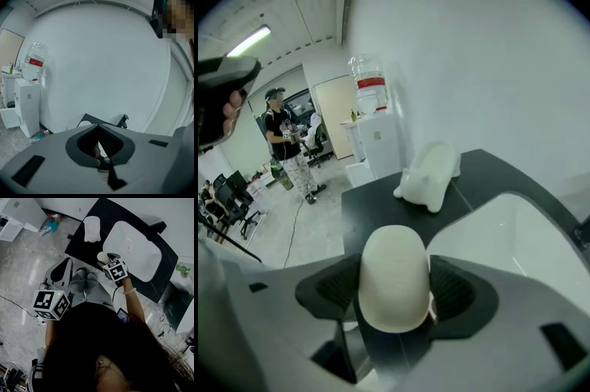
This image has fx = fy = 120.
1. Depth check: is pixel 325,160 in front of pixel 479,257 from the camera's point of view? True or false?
false
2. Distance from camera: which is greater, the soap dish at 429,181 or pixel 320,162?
pixel 320,162
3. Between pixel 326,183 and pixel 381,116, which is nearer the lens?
pixel 381,116
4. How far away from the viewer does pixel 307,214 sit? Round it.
141 centimetres
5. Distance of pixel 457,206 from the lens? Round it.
19 centimetres
